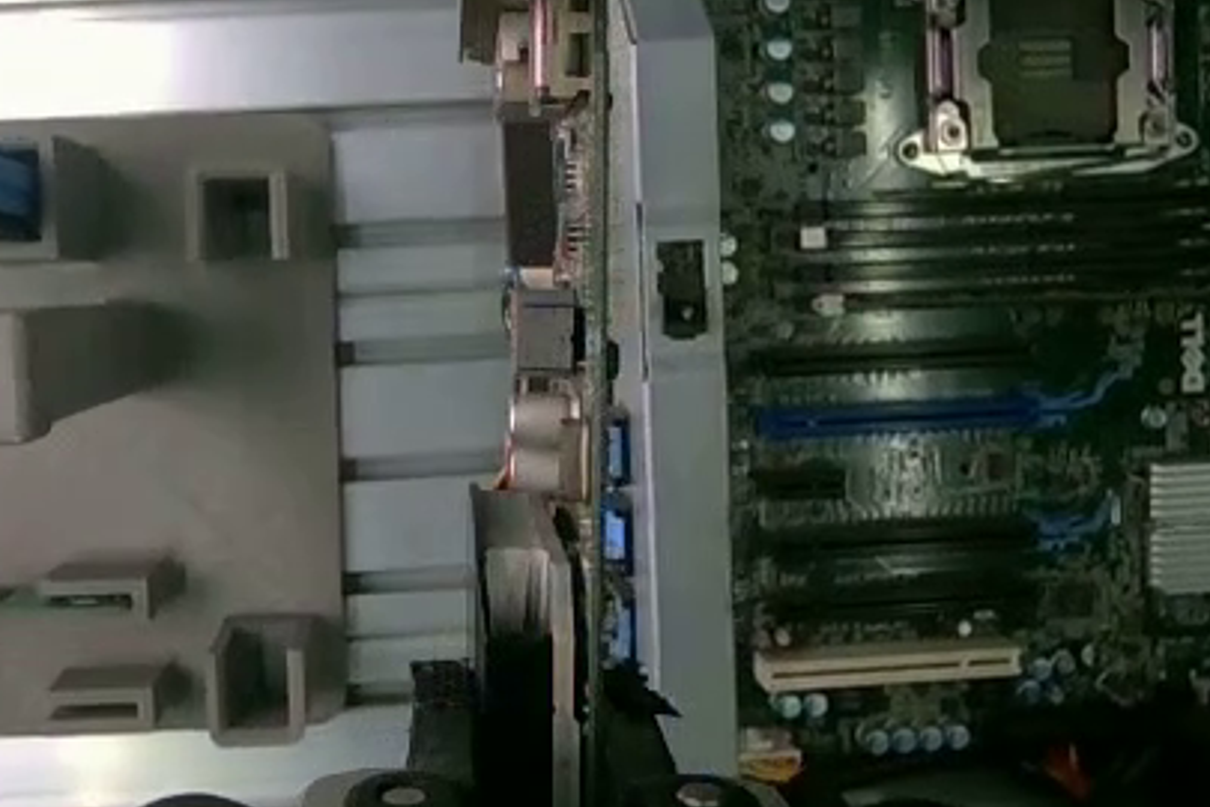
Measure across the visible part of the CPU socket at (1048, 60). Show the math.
Actual span ≈ 8.4 cm
Endpoints: (924, 65), (1172, 57)
Apparent span = √((1172 − 924)² + (65 − 57)²) = 248 px
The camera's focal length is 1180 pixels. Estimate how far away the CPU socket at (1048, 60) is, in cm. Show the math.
Depth = focal length × actual span / apparent span = 1180 × 8.4 / 248 = 40.0 cm
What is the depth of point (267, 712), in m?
0.38
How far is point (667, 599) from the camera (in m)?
0.24
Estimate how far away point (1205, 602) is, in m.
0.40
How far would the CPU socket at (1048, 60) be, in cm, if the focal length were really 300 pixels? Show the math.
Depth = focal length × actual span / apparent span = 300 × 8.4 / 248 = 10.2 cm
